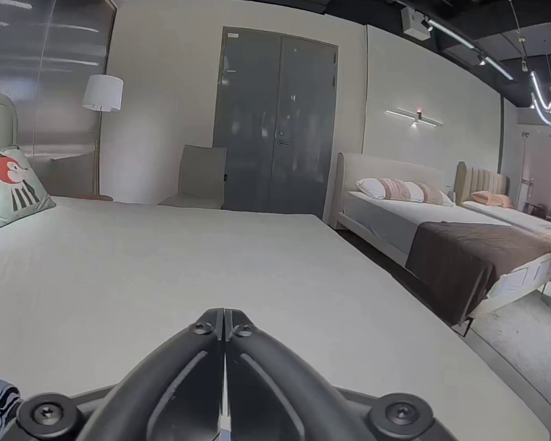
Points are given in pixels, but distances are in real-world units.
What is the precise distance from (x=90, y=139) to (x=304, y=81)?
2.592 m

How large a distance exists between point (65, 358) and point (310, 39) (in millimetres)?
3496

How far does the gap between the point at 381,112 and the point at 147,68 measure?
3.011 metres

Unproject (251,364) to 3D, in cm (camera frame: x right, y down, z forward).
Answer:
(-0.6, 4.9, 7.7)

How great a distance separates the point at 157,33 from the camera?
2.175 meters

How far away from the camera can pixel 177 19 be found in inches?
86.02

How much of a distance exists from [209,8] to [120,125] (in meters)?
1.795

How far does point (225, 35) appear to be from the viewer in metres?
2.383

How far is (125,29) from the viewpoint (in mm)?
2051

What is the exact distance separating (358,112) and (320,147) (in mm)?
728

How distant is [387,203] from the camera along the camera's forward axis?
7.885ft

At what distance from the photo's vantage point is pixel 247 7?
2.324 metres

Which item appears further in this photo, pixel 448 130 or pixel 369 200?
pixel 448 130

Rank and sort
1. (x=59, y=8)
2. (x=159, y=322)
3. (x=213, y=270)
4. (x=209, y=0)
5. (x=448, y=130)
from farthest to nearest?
(x=448, y=130) → (x=209, y=0) → (x=59, y=8) → (x=213, y=270) → (x=159, y=322)

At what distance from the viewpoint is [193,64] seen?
239.8 cm

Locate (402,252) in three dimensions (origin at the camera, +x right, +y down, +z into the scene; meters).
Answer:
(1.021, 0.264, 1.876)

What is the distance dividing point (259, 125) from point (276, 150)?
1.178 feet

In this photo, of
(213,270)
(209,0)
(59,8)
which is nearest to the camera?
(213,270)

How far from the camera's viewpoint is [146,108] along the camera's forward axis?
2.393 m

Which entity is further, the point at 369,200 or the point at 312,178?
the point at 312,178

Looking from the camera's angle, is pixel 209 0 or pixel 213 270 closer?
pixel 213 270

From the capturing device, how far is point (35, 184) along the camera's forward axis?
82.8 centimetres

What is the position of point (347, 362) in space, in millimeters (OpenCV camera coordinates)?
(141, 260, 414)
